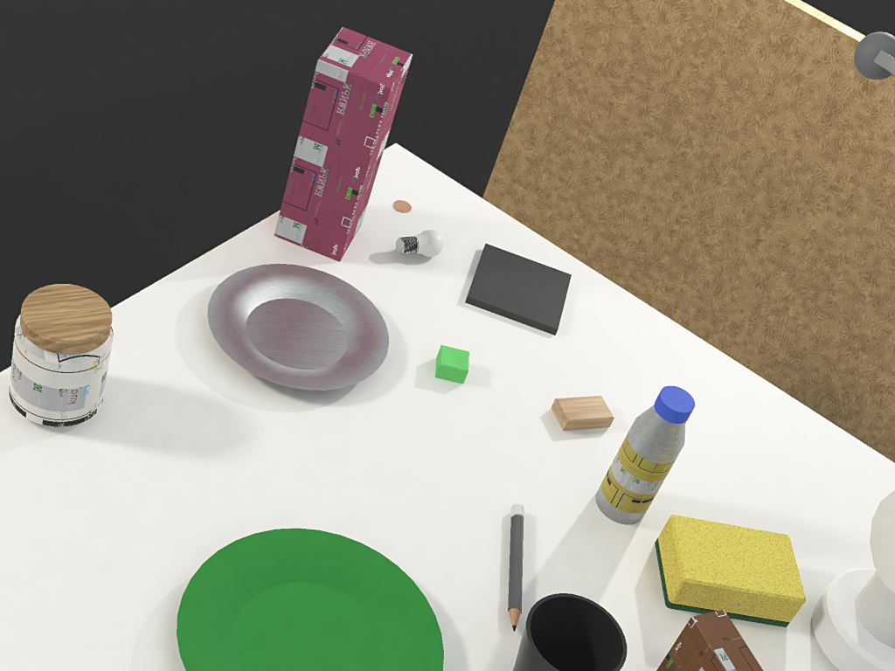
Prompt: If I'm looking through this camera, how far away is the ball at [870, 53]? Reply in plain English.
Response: 1.15m from the camera.

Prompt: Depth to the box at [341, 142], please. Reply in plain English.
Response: That's 1.24m.

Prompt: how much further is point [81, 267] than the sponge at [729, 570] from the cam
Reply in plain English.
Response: 1.28m more distance.

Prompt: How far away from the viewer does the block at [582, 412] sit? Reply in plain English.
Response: 1.24m, roughly.

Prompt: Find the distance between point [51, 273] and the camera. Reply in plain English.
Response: It's about 2.36m away.

